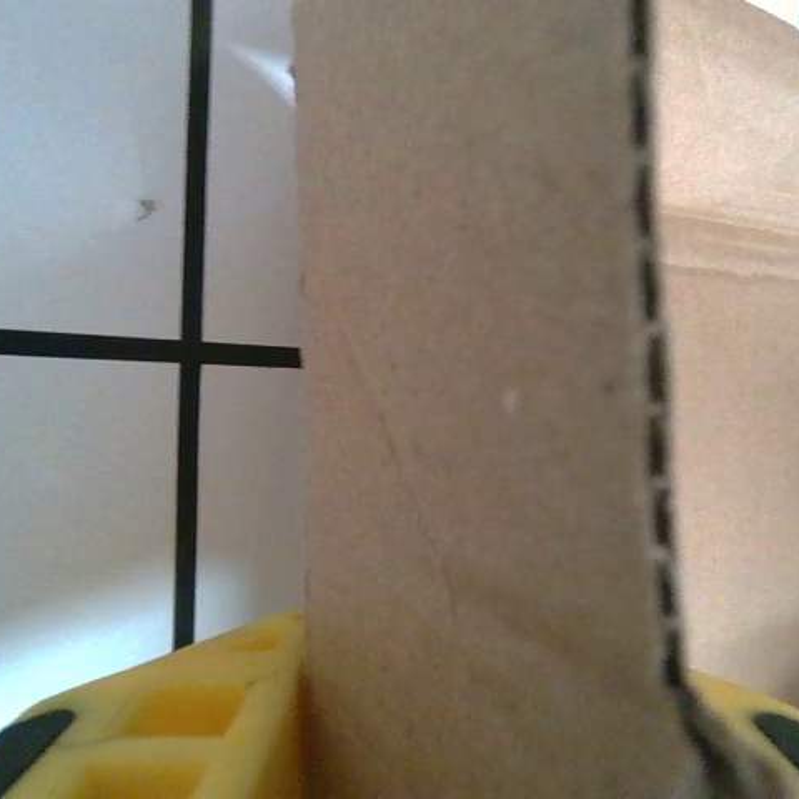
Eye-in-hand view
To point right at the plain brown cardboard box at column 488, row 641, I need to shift 0.01 m right and 0.03 m up.
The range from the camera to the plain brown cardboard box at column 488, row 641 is 0.06 m.
